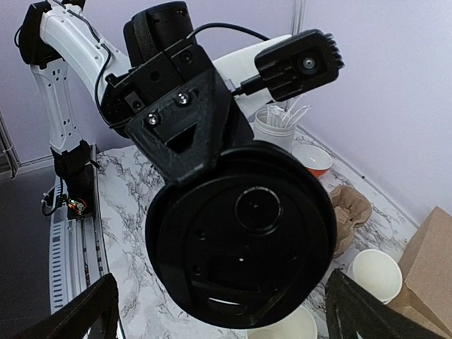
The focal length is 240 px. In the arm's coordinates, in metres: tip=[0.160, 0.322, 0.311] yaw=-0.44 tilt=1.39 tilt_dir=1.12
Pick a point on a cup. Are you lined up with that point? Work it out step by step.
Cup: at (374, 270)
Spot straight below the gripper: (222, 291)
Error right in the picture ~ 0.253 m
Error up in the picture ~ 0.107 m
Picture right, in the arm's axes = (cos(yaw), sin(yaw)) = (cos(-0.44), sin(-0.44)) = (0.905, -0.426)
Picture up, in the arm's axes = (-sin(yaw), cos(yaw)) = (0.426, 0.905)
Move = error right * picture right + error up * picture up = 0.253 * (0.905, -0.426) + 0.107 * (0.426, 0.905) = (0.275, -0.011) m
New position = tip + move = (0.160, 0.322) + (0.275, -0.011) = (0.435, 0.311) m
Length of the move = sqrt(0.275**2 + (-0.011)**2) = 0.275 m
Lined up (within 0.02 m)? 0.275 >= 0.02, so no
